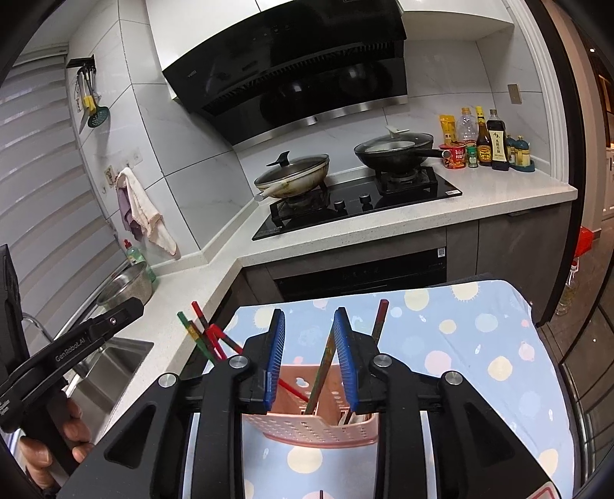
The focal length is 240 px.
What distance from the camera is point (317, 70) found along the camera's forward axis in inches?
29.06

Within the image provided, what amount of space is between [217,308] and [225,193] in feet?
1.963

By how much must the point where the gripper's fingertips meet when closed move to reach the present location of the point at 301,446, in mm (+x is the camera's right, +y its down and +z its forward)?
(-12, 246, 143)

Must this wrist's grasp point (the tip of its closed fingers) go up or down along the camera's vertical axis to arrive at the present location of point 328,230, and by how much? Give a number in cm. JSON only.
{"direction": "up", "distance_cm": 12.2}

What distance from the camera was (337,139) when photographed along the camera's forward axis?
3.472 ft

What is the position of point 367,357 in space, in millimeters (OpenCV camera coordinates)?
(22, 38, 83)

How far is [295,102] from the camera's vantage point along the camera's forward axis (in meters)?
0.884

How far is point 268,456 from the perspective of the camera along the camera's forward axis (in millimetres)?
267

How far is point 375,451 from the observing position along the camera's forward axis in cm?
23.7

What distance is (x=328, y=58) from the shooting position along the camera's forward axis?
0.650 meters

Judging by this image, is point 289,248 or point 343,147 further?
point 343,147

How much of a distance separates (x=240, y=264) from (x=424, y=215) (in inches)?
23.74

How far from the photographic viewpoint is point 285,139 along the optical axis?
1.095 metres

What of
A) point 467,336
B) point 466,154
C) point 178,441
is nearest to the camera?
point 178,441

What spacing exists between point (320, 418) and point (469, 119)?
1261mm

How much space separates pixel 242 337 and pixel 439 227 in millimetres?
617

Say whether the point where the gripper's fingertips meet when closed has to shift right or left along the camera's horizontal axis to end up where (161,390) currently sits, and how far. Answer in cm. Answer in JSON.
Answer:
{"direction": "left", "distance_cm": 5.0}

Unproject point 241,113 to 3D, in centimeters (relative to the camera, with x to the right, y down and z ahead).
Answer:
(-30.2, -65.3, 90.5)

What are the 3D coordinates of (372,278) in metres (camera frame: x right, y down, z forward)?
(0.208, 0.066, 0.762)

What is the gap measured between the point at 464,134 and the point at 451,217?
66.2 cm

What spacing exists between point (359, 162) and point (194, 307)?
1070 millimetres

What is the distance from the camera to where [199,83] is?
0.658 meters

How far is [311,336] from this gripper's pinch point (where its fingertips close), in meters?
0.354

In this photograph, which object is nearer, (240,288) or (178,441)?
(178,441)

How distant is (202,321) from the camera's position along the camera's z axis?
0.270 meters

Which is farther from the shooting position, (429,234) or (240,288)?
(240,288)

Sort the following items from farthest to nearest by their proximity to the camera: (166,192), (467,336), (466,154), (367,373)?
1. (466,154)
2. (166,192)
3. (467,336)
4. (367,373)
